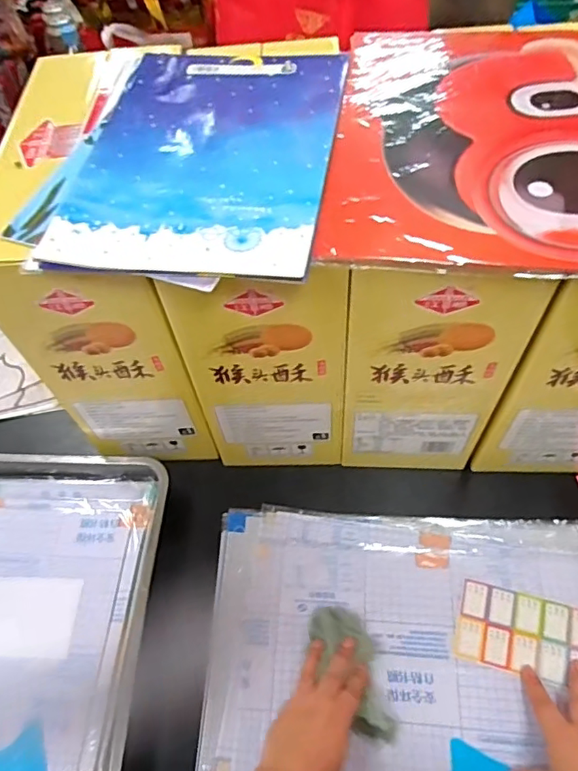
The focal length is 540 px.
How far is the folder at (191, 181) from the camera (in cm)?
47.6
